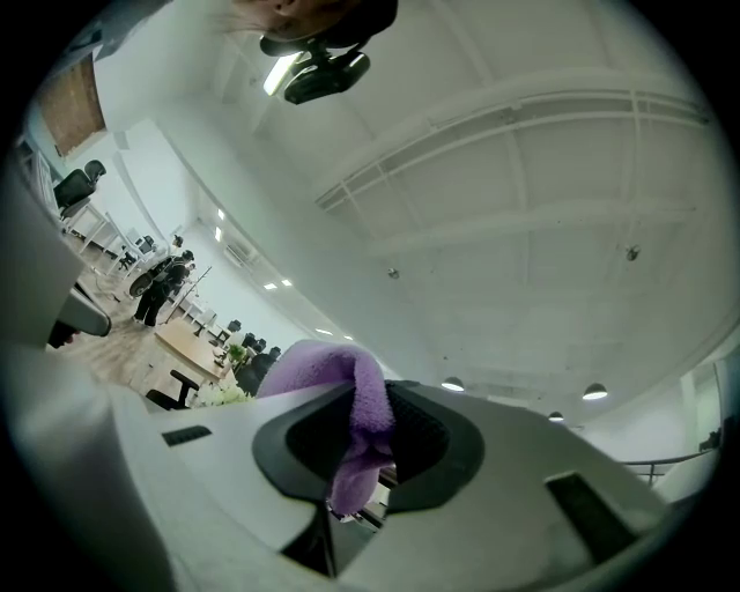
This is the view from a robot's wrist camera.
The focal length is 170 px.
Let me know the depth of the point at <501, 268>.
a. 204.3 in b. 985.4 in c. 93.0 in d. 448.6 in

c

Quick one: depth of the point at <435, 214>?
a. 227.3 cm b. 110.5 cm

a

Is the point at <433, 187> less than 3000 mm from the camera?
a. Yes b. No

a

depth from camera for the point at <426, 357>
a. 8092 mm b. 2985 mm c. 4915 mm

c

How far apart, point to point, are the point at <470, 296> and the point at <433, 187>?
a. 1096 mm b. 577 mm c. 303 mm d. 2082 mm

d

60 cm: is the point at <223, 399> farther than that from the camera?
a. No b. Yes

a

